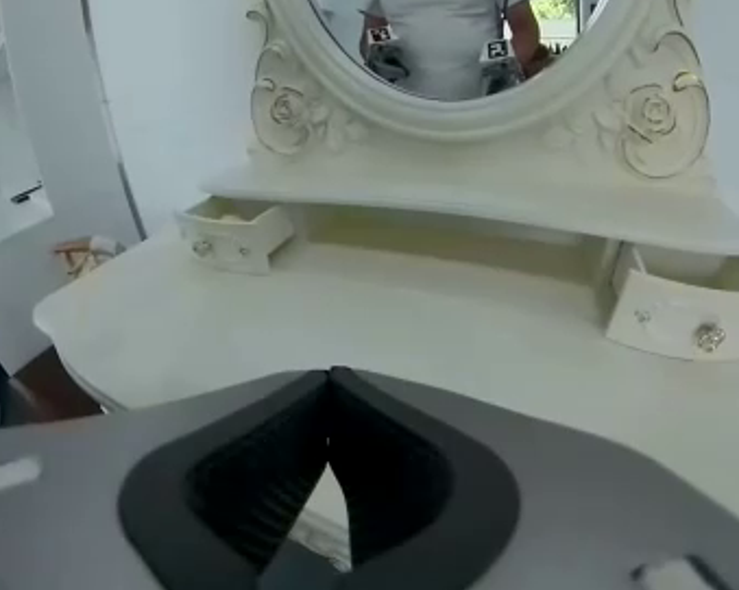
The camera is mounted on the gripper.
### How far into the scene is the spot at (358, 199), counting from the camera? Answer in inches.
approx. 15.2 in

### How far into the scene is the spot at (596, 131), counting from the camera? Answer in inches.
approx. 13.2 in

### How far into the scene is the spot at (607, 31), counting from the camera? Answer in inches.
approx. 10.0 in

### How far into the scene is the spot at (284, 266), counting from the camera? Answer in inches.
approx. 17.0 in

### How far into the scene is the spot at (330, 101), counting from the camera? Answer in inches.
approx. 17.0 in

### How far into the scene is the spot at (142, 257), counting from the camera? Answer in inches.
approx. 18.2 in

